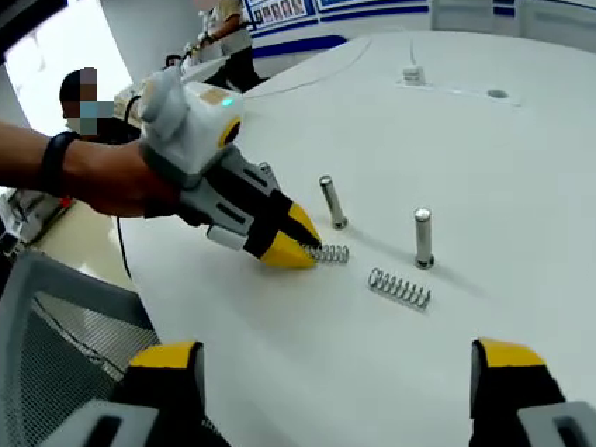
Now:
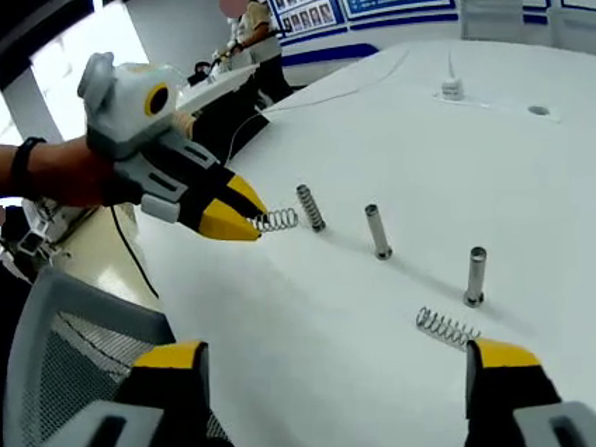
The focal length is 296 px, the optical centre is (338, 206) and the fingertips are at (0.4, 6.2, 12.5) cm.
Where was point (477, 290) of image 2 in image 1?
[426, 253]
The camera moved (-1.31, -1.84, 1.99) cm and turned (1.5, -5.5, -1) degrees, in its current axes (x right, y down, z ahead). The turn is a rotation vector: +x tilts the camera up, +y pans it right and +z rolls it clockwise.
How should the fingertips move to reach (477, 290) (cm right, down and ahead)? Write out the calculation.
Same point in image 1: (426, 253)
Lens distortion: too large to triangulate
Estimated depth ≈ 19.8 cm
Right of the camera ≈ 10.3 cm
Down from the camera ≈ 6.3 cm
Offset = (right, down, depth) - fingertips = (10.3, 6.3, 19.8) - (0.4, 6.2, 12.5) = (9.9, 0.1, 7.3) cm
Would the fingertips close on that exact spot? no
